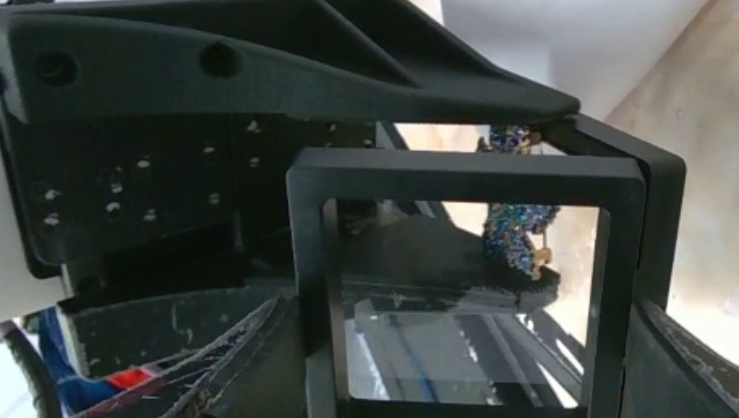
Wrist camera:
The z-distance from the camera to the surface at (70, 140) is 17.7 centimeters.
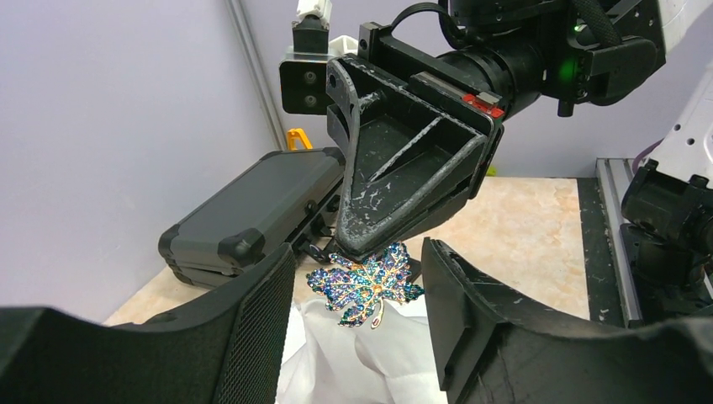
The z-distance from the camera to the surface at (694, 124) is 35.1 centimeters.
